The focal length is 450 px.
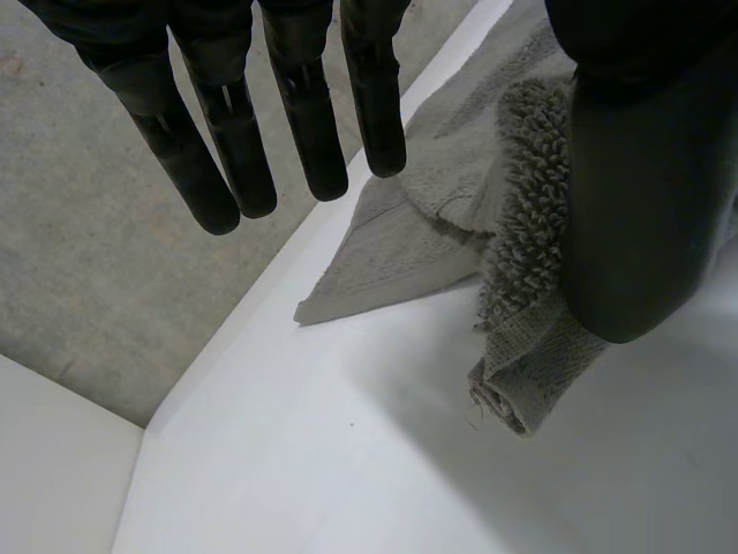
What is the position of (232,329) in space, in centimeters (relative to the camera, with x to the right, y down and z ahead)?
(-18.4, 6.5, 60.3)

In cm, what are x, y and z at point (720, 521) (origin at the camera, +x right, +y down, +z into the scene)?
(7.3, 5.0, 9.4)

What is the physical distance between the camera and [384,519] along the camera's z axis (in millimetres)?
166

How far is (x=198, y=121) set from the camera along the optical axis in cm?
64.3

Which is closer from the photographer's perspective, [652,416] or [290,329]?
[652,416]

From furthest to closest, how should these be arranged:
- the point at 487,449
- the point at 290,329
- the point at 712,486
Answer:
the point at 290,329
the point at 487,449
the point at 712,486

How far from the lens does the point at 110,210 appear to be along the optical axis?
2.049ft

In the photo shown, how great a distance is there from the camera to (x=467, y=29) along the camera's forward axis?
0.680 m

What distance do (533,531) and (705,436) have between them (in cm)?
4.9

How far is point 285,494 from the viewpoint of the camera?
0.230 meters

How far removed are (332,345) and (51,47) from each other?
1.907 ft

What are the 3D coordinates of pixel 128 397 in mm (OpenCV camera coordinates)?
(-361, 175, 672)

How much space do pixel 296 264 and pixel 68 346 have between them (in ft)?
1.220

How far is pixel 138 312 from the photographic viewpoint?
65.8cm

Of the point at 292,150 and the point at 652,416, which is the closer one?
the point at 652,416

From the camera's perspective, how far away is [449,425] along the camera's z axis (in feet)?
0.559

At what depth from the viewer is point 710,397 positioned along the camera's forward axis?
4.33 inches

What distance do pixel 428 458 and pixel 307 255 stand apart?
38.4 cm

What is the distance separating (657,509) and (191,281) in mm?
664

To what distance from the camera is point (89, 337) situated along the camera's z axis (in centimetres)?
64.1

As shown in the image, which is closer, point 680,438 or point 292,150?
point 680,438

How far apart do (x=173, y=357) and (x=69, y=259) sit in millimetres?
197

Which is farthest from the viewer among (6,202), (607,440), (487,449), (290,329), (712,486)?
(6,202)
